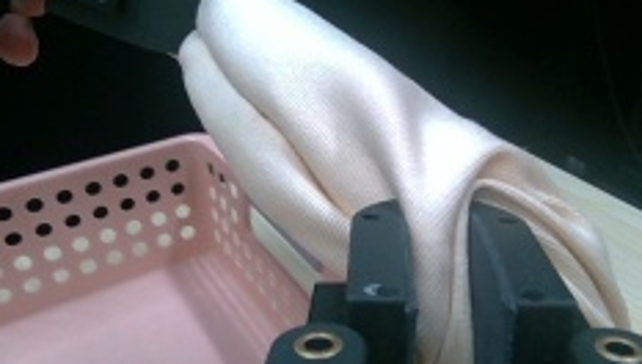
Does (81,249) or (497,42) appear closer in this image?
(81,249)

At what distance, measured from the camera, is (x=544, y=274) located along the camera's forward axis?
0.075 m

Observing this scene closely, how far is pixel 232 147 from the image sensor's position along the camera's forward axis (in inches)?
4.60

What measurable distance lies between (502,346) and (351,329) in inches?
0.75

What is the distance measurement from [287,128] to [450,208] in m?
0.036

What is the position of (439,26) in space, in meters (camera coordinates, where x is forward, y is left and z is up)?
(1.325, -0.265, 0.345)

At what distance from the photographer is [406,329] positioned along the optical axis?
2.81 inches

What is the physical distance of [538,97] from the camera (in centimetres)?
156.0

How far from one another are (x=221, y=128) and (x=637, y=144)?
155.2 cm

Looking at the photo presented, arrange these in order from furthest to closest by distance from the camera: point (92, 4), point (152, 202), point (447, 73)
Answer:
point (447, 73) → point (152, 202) → point (92, 4)

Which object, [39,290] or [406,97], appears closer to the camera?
[406,97]

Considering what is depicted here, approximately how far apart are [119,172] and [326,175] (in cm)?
27.0

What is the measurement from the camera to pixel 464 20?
1.359m

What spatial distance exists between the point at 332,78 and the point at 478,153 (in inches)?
1.37

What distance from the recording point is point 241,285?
35.8cm

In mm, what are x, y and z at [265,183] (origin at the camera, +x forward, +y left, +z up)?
(108, 9, 0)

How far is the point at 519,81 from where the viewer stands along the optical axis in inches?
60.07

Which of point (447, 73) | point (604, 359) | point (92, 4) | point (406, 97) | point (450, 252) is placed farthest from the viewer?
point (447, 73)

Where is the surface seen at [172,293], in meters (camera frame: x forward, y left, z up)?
(0.359, 0.086, -0.066)

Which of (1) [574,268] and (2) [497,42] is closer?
(1) [574,268]

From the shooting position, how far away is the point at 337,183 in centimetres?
10.3

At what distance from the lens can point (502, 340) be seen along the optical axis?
72 millimetres

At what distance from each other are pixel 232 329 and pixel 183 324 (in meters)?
0.029
